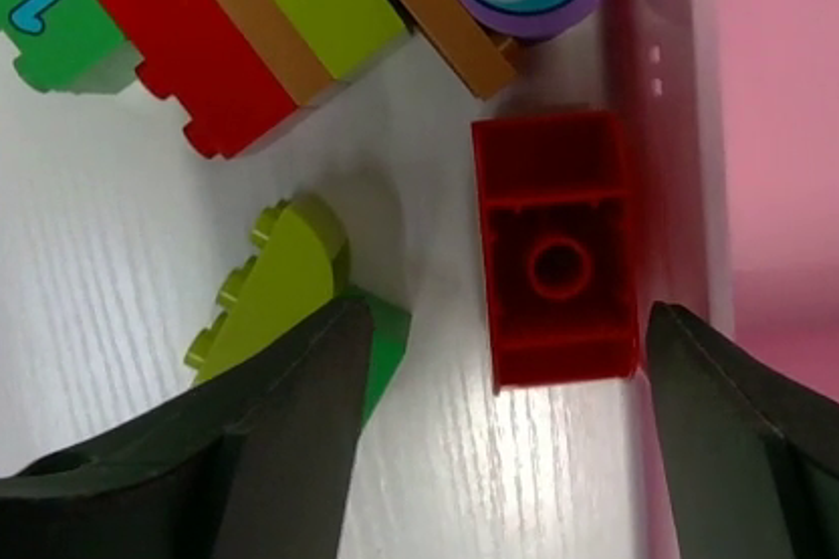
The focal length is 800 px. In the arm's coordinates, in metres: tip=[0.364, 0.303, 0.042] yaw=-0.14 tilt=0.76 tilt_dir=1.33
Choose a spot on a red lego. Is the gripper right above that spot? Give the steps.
Red lego: pixel (553, 192)
Where the gripper would land: (494, 304)
Offset right in the image ~ 0.013 m
Offset up in the image ~ 0.024 m
Image right, in the arm's axes = (cos(yaw), sin(yaw)) = (cos(-0.14), sin(-0.14)) = (0.990, -0.140)
Image up, in the arm's axes = (-sin(yaw), cos(yaw)) = (0.140, 0.990)
Move = offset right * image right + offset up * image up = 0.013 * (0.990, -0.140) + 0.024 * (0.140, 0.990) = (0.016, 0.022) m
Goal = tip + move = (0.364, 0.303) + (0.016, 0.022) = (0.380, 0.325) m
Length of the move = sqrt(0.016**2 + 0.022**2) = 0.027 m
Lined up (within 0.02 m)? 0.027 >= 0.02, so no
